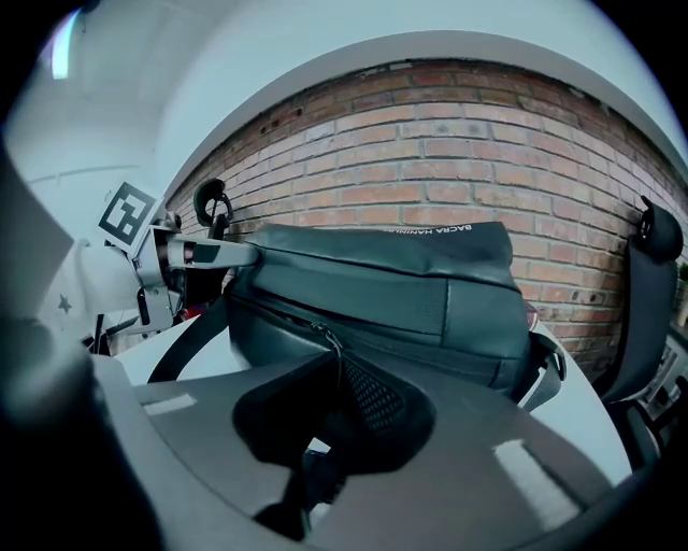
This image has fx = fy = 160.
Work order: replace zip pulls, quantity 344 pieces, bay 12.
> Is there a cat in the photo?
No, there isn't.
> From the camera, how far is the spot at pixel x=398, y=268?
4.6 inches.
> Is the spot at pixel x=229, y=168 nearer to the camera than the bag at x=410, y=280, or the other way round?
The bag at x=410, y=280.
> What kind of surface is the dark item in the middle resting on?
It is resting on a white tabletop.
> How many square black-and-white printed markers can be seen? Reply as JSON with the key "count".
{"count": 1}
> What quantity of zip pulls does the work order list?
The work order lists 344 pieces.
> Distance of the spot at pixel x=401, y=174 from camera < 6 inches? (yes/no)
No.
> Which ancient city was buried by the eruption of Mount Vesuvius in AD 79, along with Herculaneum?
Pompeii
